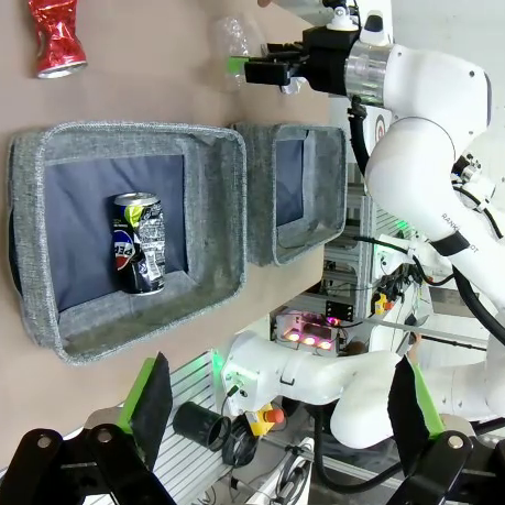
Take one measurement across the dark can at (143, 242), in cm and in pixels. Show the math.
True size ≈ 5.9 cm
Edges: (113, 244), (164, 242)
Apparent size = √((164 - 113)² + (244 - 242)²) = 51 px
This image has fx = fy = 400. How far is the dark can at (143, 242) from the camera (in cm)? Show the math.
Distance = focal length · true size / apparent size = 400 · 5.9 / 51 = 46.3 cm
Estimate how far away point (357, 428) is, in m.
0.701
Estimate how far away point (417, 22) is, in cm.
260.8
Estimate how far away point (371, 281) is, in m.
1.836
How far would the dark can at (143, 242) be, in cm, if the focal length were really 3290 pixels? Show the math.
Distance = focal length · true size / apparent size = 3290 · 5.9 / 51 = 380.6 cm
